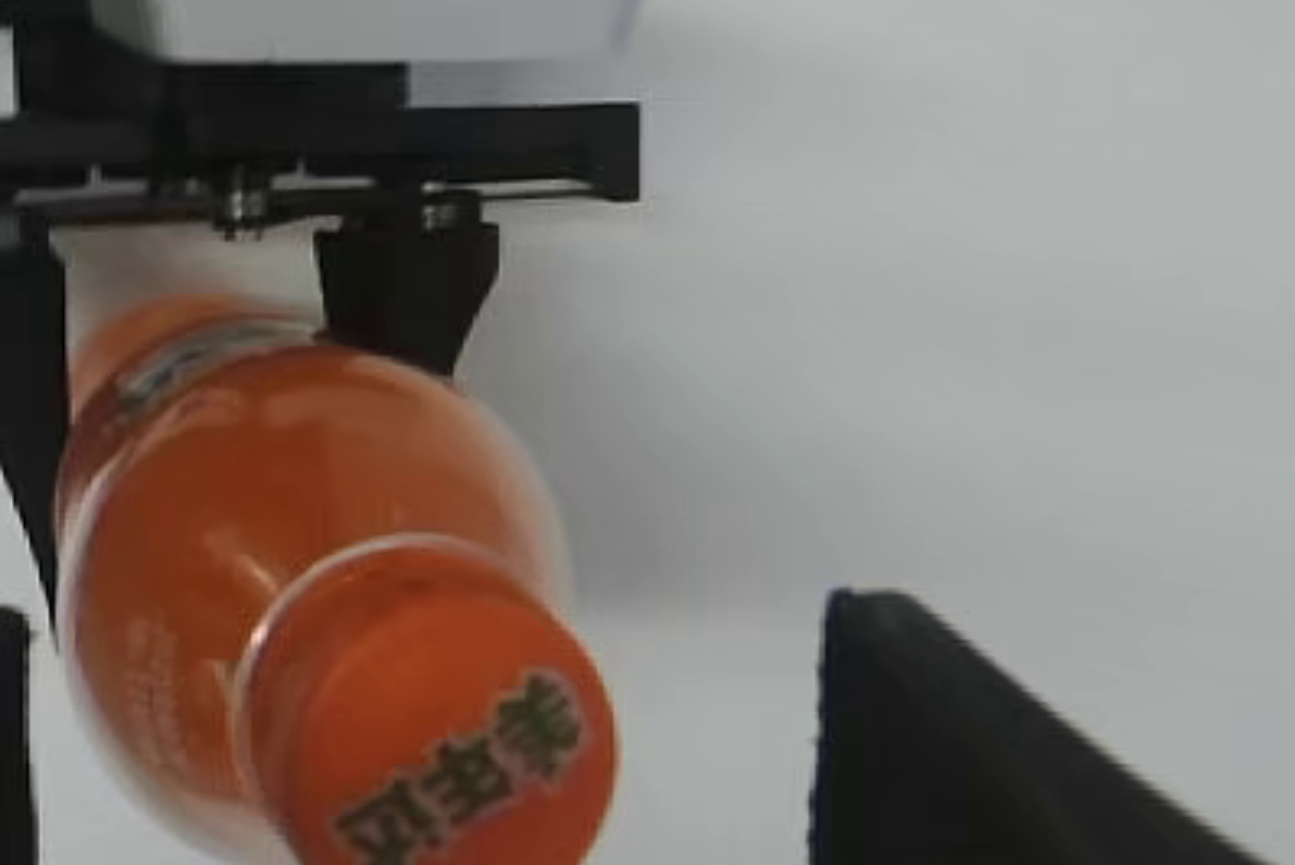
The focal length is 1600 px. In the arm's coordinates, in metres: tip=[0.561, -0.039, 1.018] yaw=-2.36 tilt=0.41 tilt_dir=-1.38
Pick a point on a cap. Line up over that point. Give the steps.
Cap: at (438, 775)
Where the gripper would land: (420, 703)
Error right in the picture ≈ 0.001 m
Error up in the picture ≈ -0.006 m
Picture right, in the arm's axes = (cos(yaw), sin(yaw)) = (cos(-2.36), sin(-2.36)) = (-0.710, -0.704)
Picture up, in the arm's axes = (-sin(yaw), cos(yaw)) = (0.704, -0.710)
Move = error right · picture right + error up · picture up = 0.001 · (-0.710, -0.704) + (-0.006) · (0.704, -0.710) = (-0.005, 0.004) m
New position = tip + move = (0.561, -0.039) + (-0.005, 0.004) = (0.556, -0.035) m
Length of the move = √((-0.005)² + 0.004²) = 0.006 m
Lined up already (within 0.02 m)? 0.006 < 0.02, so yes
